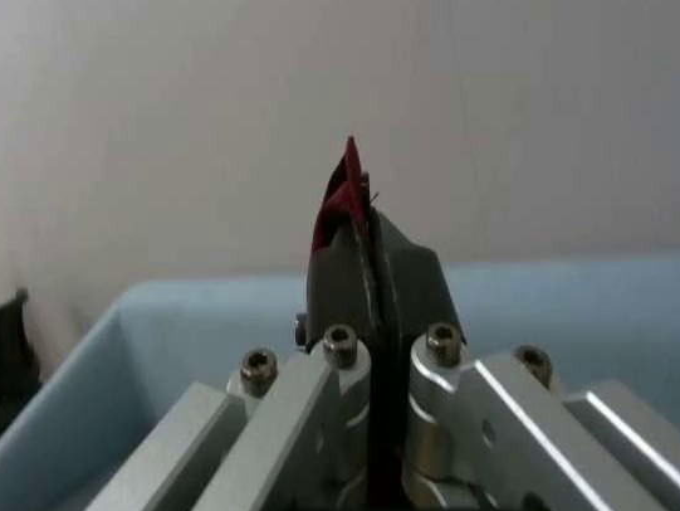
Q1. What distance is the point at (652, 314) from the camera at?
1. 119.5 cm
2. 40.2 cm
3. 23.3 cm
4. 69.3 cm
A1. 2

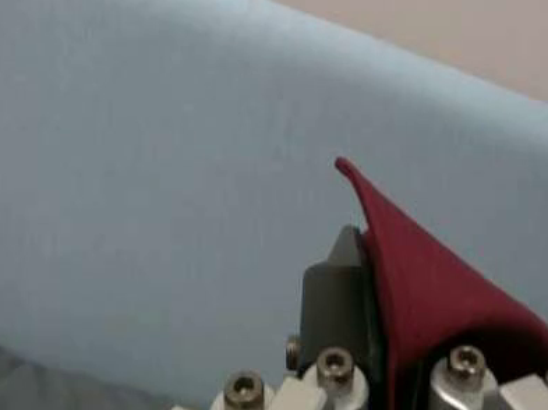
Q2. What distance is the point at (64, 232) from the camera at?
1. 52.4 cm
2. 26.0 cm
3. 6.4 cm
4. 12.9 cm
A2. 1

